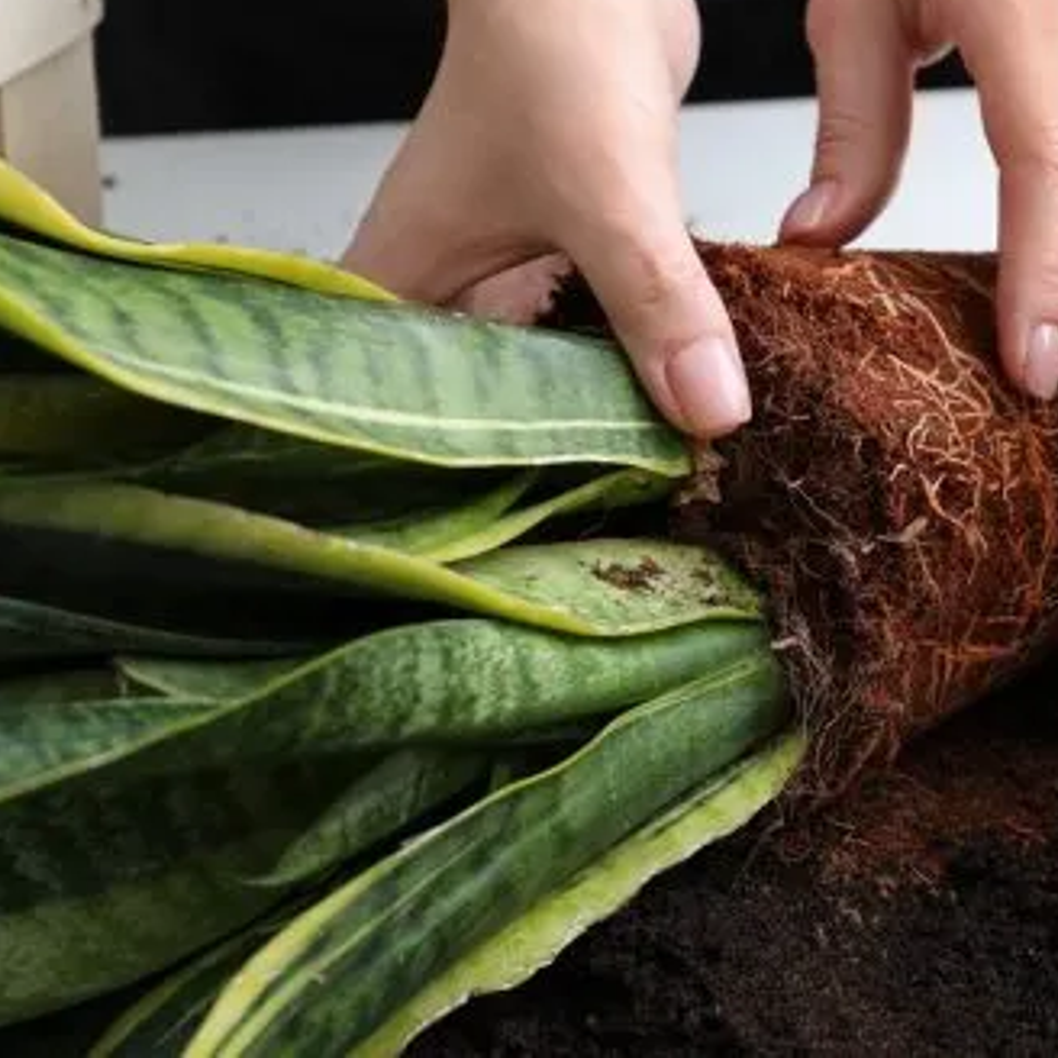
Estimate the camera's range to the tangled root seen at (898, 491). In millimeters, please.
about 856 millimeters

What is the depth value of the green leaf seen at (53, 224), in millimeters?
about 754 millimeters

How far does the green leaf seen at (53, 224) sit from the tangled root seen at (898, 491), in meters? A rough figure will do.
about 0.21 meters

